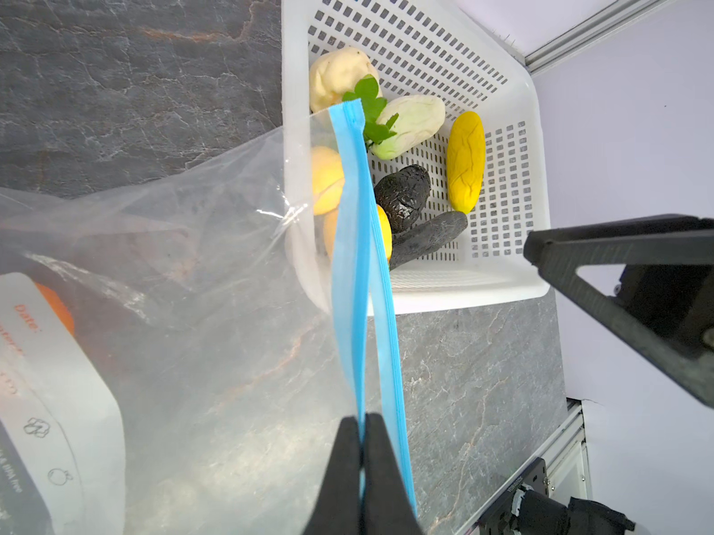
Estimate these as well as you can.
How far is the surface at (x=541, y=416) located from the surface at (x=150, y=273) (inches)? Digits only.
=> 25.7
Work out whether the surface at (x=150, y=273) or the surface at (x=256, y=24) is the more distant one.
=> surface at (x=256, y=24)
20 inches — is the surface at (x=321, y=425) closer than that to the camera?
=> yes
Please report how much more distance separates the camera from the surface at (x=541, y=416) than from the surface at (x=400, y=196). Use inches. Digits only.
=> 10.4
